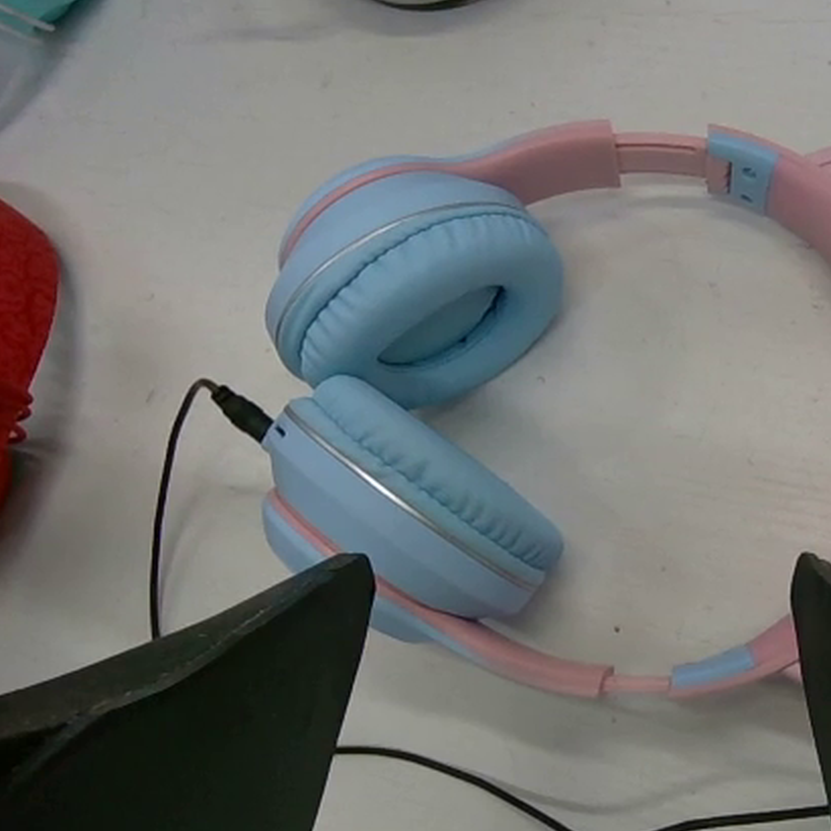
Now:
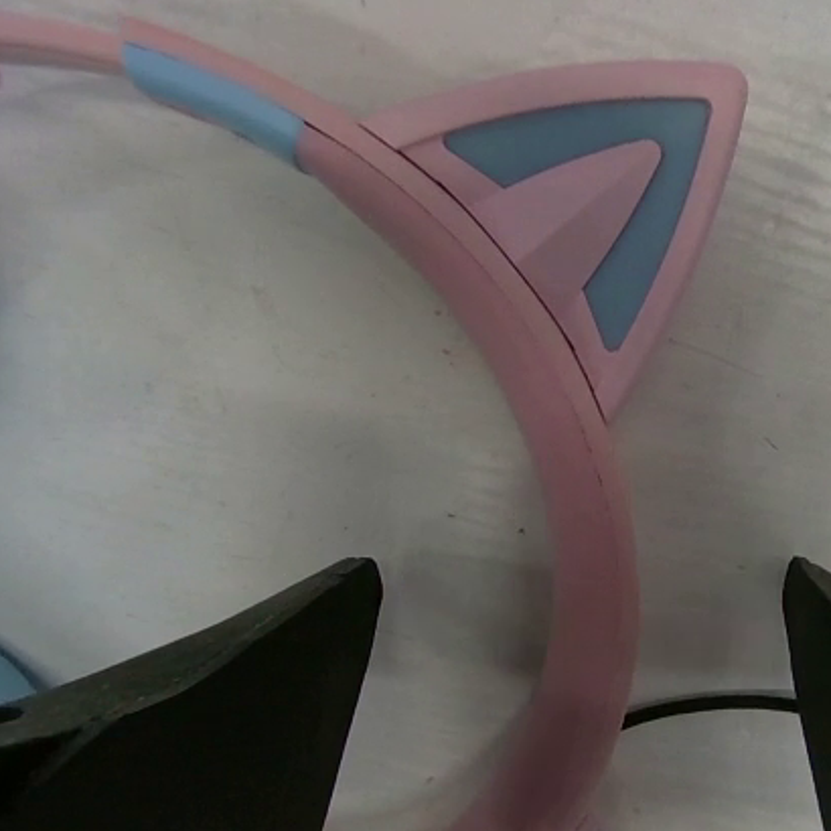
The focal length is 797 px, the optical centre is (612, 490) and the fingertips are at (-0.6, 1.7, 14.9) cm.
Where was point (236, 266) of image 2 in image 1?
[701, 275]
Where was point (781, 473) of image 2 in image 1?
out of view
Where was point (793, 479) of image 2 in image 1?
out of view
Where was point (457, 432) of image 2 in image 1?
[819, 349]
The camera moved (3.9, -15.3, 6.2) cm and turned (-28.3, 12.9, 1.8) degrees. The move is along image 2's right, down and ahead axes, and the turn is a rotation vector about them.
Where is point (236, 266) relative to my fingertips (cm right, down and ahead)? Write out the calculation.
Match in image 1: (701, 275)
Lens distortion: small
Without the rotation = (701, 275) rotated by (28.3, -12.9, -1.8) degrees = (499, -266)
Parallax in y = -266 − 266 = -532 px
Pixels from centre = -266 − 490 = -756 px
Depth = (focal length × move down − pixels from centre × move ahead) ÷ parallax = (797 × (-15.3) − (-756) × 6.2) ÷ (-532) = (-12194.1 − (-4687.2)) ÷ (-532) = -7506.9 ÷ (-532) = 14.1 cm
Right of the camera = (x − centre x) × depth ÷ focal length = (236 − 612) × 14.1 ÷ 797 = -6.7 cm
Down from the camera = (y − centre y) × depth ÷ focal length = (266 − 490) × 14.1 ÷ 797 = -4.0 cm
Offset = (right, down, depth) − fingertips = (-6.7, -4.0, 14.1) − (-0.6, 1.7, 14.9) = (-6.1, -5.7, -0.8) cm
Between the fingers? no
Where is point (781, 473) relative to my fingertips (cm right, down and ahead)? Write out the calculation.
Match in image 1: out of view, so can't triangulate
Depth ≈ 14.7 cm
Right of the camera = (x − centre x) × depth ÷ focal length = (781 − 612) × 14.7 ÷ 797 = 3.1 cm
Down from the camera = (y − centre y) × depth ÷ focal length = (473 − 490) × 14.7 ÷ 797 = -0.3 cm
Offset = (right, down, depth) − fingertips = (3.1, -0.3, 14.7) − (-0.6, 1.7, 14.9) = (3.7, -2.0, -0.2) cm
Between the fingers? maybe
